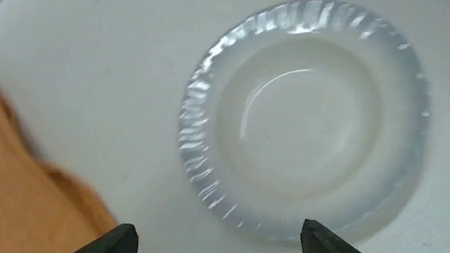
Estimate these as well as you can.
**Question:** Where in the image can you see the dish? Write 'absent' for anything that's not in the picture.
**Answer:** (304,116)

